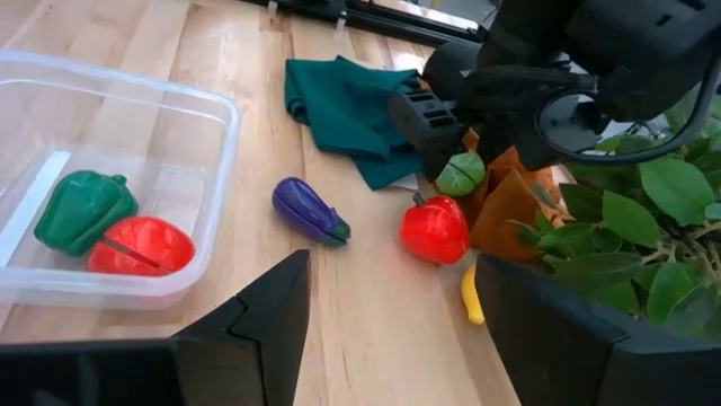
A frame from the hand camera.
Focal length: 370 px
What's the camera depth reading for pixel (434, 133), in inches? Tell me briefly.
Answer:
Maybe 11.1 inches.
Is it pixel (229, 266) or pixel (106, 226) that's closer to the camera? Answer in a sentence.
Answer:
It's pixel (106, 226).
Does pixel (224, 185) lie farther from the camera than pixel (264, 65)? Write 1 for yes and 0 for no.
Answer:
0
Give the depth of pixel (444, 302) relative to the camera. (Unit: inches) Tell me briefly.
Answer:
Maybe 12.3 inches.
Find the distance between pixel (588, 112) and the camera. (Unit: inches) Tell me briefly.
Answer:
9.6 inches from the camera.
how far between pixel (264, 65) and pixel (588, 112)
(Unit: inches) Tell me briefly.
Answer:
Best guess: 14.1 inches.
